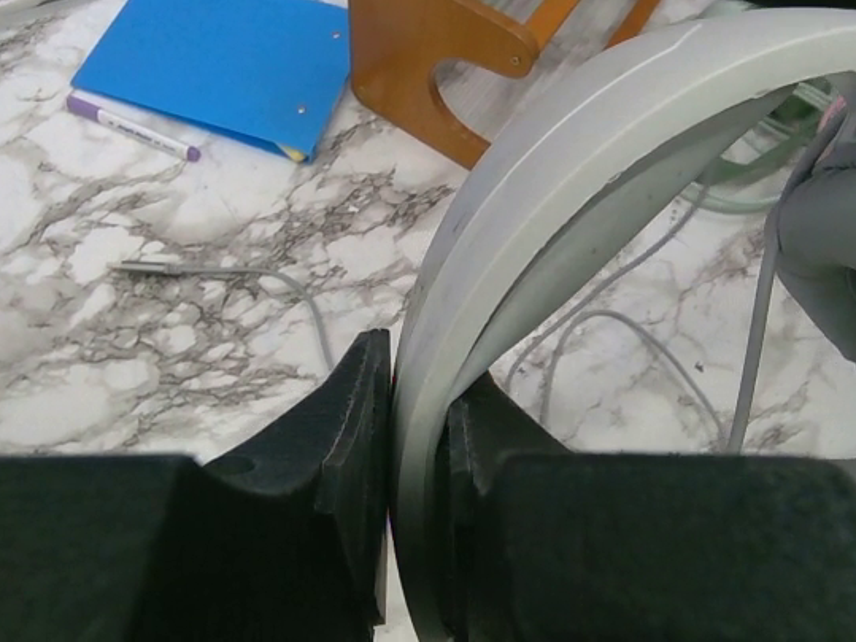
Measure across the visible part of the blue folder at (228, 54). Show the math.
Real size ≈ 22.6 cm
Edges: (116, 17), (341, 92)
Size in the image = √((341 − 116)² + (92 − 17)²) = 237 px
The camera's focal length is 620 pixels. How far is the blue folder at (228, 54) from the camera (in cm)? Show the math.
Depth = focal length × real size ÷ size in the image = 620 × 22.6 ÷ 237 = 59.1 cm
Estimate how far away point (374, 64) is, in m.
0.51
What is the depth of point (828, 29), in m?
0.10
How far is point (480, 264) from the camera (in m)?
0.10
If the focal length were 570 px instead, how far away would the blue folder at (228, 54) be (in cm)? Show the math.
Depth = focal length × real size ÷ size in the image = 570 × 22.6 ÷ 237 = 54.4 cm
